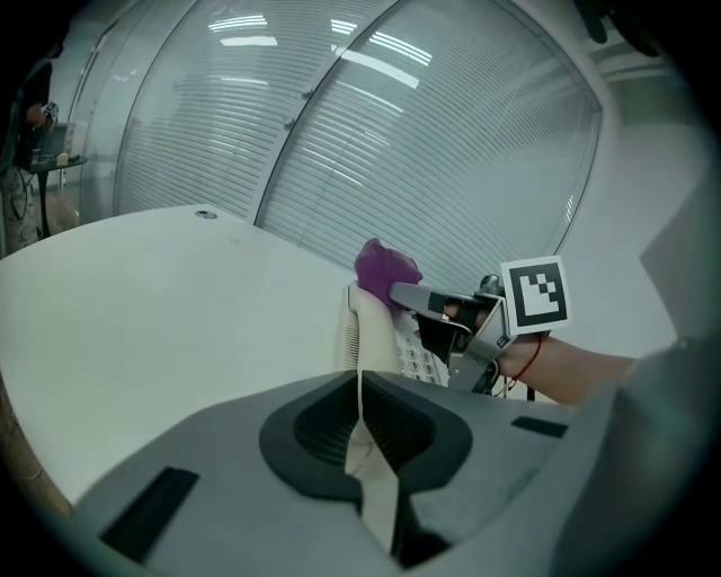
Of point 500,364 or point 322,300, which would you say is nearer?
point 500,364

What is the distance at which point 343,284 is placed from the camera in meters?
0.439

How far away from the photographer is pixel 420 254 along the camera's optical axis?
54.9 cm

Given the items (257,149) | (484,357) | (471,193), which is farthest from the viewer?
(471,193)

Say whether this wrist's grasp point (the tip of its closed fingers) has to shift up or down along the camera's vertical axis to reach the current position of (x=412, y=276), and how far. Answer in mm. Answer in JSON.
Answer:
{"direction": "up", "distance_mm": 69}

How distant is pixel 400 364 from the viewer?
0.687 ft

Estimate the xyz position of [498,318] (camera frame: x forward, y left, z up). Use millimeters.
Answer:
(124, -121, -26)

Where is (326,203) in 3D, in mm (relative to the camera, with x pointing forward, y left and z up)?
(485, 103, 261)

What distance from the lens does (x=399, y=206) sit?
1.599 feet

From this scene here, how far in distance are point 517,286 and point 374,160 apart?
498 millimetres

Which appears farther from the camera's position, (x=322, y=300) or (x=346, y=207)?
(x=346, y=207)

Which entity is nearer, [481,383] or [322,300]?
[481,383]

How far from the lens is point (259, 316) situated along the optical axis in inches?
8.53

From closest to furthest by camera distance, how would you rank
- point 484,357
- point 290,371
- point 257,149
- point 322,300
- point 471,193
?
point 484,357 < point 290,371 < point 322,300 < point 257,149 < point 471,193

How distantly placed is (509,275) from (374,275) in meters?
0.152

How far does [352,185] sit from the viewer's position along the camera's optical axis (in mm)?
463

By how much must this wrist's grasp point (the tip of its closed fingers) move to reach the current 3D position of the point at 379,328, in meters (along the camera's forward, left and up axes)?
(0.074, -0.013, 0.009)

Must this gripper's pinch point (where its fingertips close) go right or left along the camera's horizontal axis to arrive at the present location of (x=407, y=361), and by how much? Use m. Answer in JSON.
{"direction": "right", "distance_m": 0.057}

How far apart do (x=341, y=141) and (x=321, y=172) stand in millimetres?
112

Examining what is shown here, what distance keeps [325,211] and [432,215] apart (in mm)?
338

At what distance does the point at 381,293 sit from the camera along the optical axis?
0.726 feet

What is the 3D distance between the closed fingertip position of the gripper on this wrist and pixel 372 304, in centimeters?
10.3

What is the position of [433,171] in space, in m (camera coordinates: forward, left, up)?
(0.437, -0.224, 0.356)

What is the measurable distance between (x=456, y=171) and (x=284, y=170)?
0.536 meters

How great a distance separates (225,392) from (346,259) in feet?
1.612

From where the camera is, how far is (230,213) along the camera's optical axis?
46.5cm

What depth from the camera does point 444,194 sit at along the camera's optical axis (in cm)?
46.5
